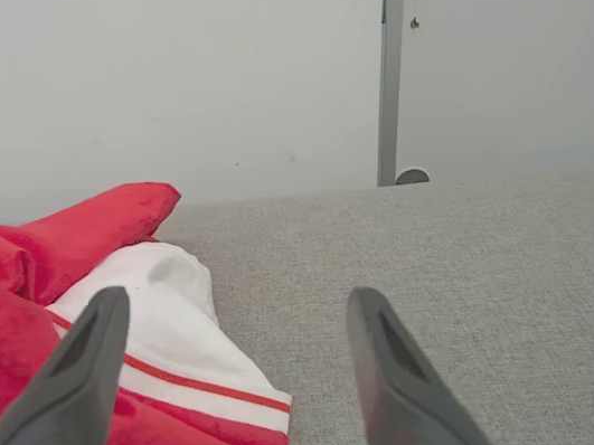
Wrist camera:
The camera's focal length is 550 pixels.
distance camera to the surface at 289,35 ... 57.7 cm
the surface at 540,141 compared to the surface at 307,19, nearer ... The surface at 307,19
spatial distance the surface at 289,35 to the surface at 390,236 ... 29.0 cm
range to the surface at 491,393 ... 26.4 cm
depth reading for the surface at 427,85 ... 67.3 cm
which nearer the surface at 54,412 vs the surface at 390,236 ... The surface at 54,412
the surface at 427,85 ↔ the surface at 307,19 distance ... 18.1 cm
